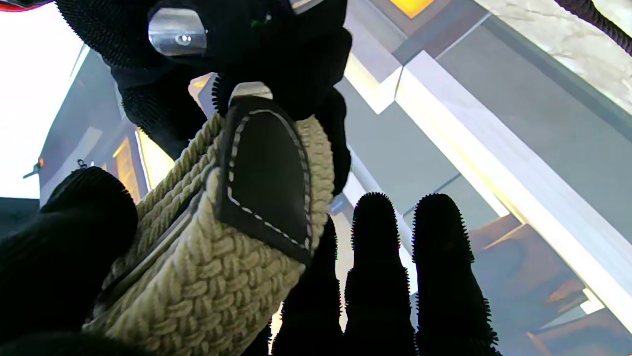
Given the surface at x=258, y=17 and the surface at x=377, y=53, return the one closer to the camera.

surface at x=258, y=17

Give me the range from the camera to the surface at x=417, y=158. I need it in cm. Leave out the unit.

42.0

Based on this photo, what's the distance between the surface at x=513, y=257 and the surface at x=626, y=137 (cm)? Leave out the unit.

15.8

The surface at x=513, y=257 or the surface at x=102, y=45: which one is farther away from the camera?

surface at x=513, y=257

Estimate depth: the surface at x=354, y=105. I need it in cm. Leave out the unit.

48.1

Using depth, how far is the surface at x=258, y=17 from the surface at x=417, y=158 (cm)? Leave out the unit.

37.1

Depth to the surface at x=626, y=137, please. I need it in cm. Leave out the unit.

32.7

